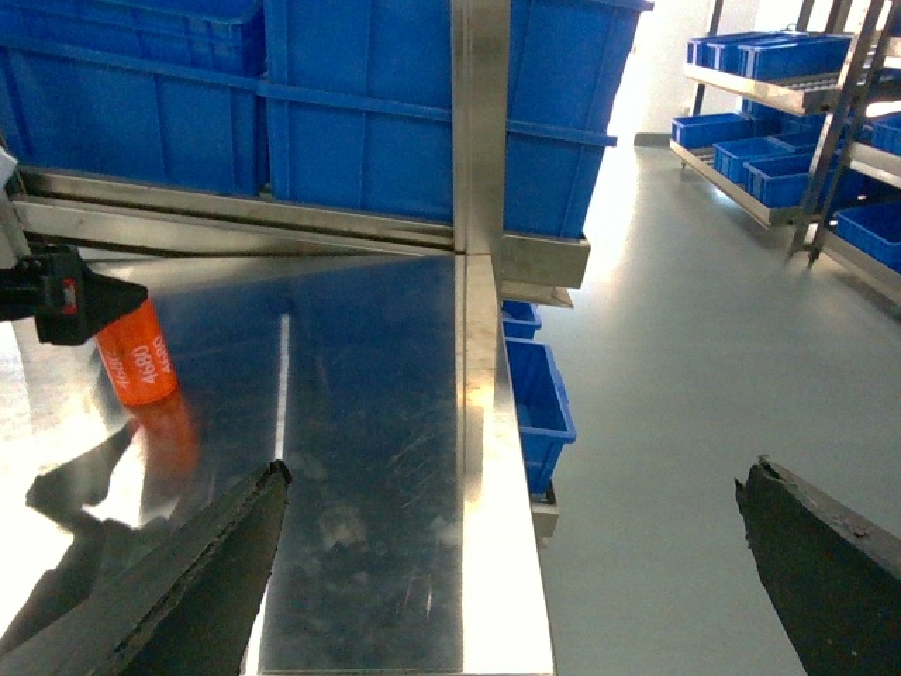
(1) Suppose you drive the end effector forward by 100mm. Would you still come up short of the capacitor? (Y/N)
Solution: Y
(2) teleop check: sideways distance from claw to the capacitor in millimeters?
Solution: 269 left
